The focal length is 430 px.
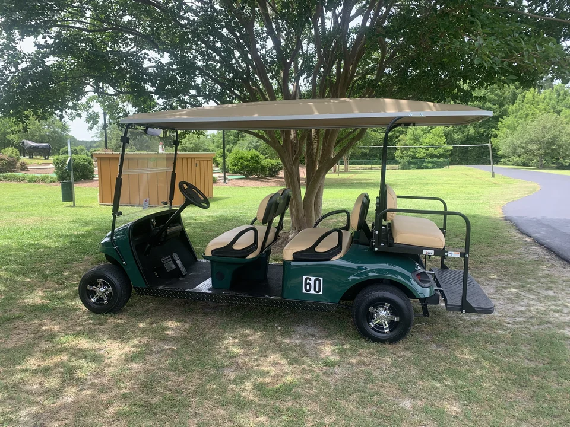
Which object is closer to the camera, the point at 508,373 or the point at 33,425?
the point at 33,425

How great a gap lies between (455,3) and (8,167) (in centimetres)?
2341

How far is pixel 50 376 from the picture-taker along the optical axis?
282cm

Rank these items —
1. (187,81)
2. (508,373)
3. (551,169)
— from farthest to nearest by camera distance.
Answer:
(551,169) > (187,81) > (508,373)

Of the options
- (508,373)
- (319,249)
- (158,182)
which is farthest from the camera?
(158,182)

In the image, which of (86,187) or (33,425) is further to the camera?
(86,187)

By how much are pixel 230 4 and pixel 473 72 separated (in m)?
3.26

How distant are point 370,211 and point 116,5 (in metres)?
6.37

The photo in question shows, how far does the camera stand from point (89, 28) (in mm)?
6496

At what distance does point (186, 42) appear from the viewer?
585 centimetres

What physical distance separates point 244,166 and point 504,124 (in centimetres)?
3143

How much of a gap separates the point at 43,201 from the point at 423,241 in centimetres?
1193

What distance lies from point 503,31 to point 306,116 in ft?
8.53

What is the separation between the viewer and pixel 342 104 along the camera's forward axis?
3.31m

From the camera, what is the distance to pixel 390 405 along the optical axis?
2533 millimetres

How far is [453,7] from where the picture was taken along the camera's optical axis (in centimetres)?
464

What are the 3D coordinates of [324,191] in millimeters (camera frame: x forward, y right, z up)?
(15977, 1478, 811)

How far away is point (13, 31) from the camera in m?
5.49

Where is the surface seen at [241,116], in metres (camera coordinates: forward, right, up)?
(3.22, -0.32, 0.73)

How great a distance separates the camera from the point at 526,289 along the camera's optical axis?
4.70 meters

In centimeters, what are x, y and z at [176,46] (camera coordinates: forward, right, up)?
(584, -149, 229)

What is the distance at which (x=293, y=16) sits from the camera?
204 inches
